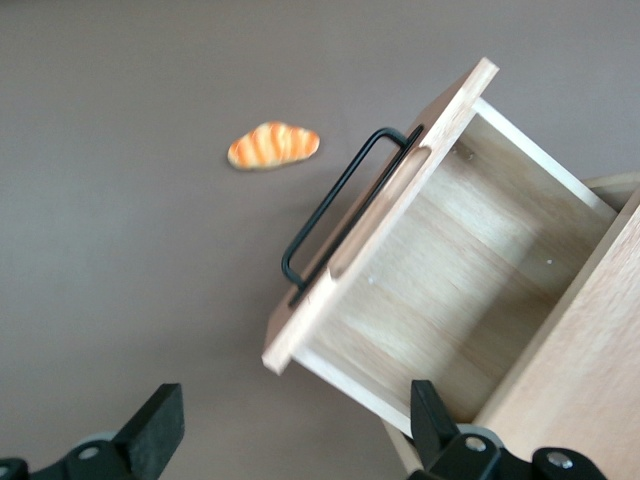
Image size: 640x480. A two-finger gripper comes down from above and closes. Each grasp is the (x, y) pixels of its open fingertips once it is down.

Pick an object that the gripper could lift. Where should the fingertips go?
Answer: [[266, 121], [280, 172]]

